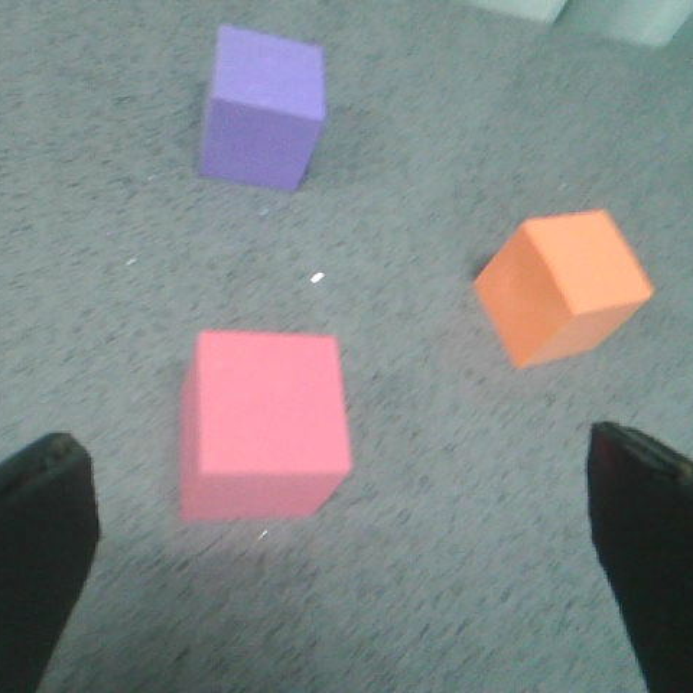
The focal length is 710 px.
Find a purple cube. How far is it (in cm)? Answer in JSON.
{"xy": [263, 109], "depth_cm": 37.5}
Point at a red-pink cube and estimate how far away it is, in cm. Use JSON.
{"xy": [263, 422], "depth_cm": 27.8}
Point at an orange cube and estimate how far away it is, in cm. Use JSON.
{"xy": [565, 285], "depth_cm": 36.9}
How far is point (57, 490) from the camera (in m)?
0.087
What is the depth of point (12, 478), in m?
0.082
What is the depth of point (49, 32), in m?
0.443
